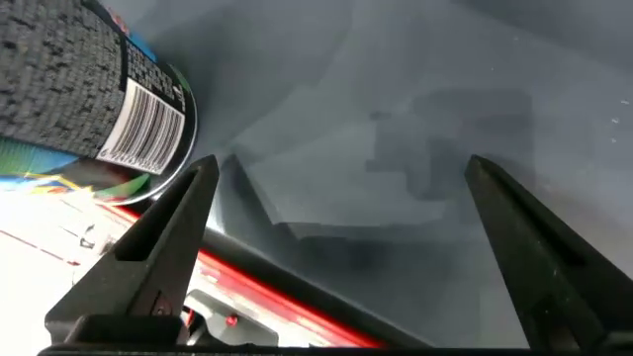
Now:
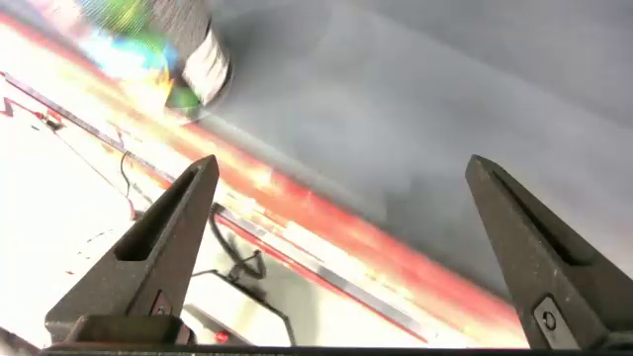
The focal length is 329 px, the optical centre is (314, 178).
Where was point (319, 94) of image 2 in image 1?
[279, 123]
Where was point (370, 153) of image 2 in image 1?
[364, 221]
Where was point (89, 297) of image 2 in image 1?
on the gripper
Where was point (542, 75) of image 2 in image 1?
out of view
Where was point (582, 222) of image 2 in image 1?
out of view
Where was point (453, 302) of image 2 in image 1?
out of view
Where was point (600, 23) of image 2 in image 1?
out of view
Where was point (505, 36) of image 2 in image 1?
out of view
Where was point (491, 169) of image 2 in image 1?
on the gripper
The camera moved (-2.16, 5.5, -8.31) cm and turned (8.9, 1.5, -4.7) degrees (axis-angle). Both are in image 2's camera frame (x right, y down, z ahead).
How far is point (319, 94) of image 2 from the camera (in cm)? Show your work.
Match in image 1: (279, 123)
Lens distortion: small
Corrected for the turn = (279, 123) rotated by (-8.9, -1.5, 4.7) degrees = (273, 171)
Shift in y = 171 − 94 = 77 px
Pixels from centre = 171 − 178 = -7 px
Depth = (focal length × move down − pixels from centre × move ahead) / shift = (329 × 5.5 − (-7) × (-8.31)) / 77 = (1809.5 − 58.17) / 77 = 1751.33 / 77 = 22.7 cm
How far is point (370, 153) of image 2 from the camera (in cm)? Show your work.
Match in image 1: (364, 221)
Lens distortion: small
Corrected for the turn = (364, 221) rotated by (-8.9, -1.5, 4.7) degrees = (351, 278)
Shift in y = 278 − 153 = 125 px
Pixels from centre = 278 − 178 = 100 px
Depth = (focal length × move down − pixels from centre × move ahead) / shift = (329 × 5.5 − 100 × (-8.31)) / 125 = (1809.5 − (-831)) / 125 = 2640.5 / 125 = 21.1 cm
